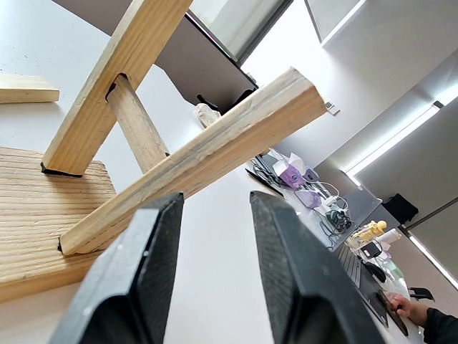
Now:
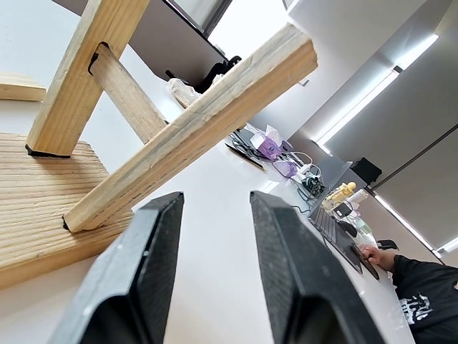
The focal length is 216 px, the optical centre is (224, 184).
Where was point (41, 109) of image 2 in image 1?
[58, 130]
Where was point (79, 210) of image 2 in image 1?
[73, 233]
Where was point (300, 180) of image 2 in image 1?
[325, 213]
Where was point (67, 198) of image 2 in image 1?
[69, 218]
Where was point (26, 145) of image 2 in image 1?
[42, 163]
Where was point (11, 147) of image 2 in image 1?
[26, 163]
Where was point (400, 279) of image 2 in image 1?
[433, 337]
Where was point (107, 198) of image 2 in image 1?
[99, 226]
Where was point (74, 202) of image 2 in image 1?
[74, 223]
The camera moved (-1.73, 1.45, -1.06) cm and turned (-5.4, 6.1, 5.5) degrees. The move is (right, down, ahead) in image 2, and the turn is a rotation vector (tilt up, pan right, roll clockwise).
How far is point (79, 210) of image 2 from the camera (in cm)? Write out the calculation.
In image 1: (73, 233)
Lens distortion: small
With the camera's turn undone = (73, 233) rotated by (5.4, -6.1, -5.5) degrees = (45, 231)
Shift in x = 45 - 79 = -34 px
Pixels from centre = 45 - 224 = -179 px
Depth = (focal length * move right - pixels from centre * move ahead) / shift = (216 * (-1.73) - (-179) * (-1.06)) / (-34) = (-373.68 - 189.74) / (-34) = -563.42 / (-34) = 16.6 cm
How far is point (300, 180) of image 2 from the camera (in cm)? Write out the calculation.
In image 1: (325, 213)
Lens distortion: small
With the camera's turn undone = (325, 213) rotated by (5.4, -6.1, -5.5) degrees = (299, 183)
Shift in y = 183 - 180 = 3 px, too small to triangulate
Estimated depth ≈ 111.3 cm
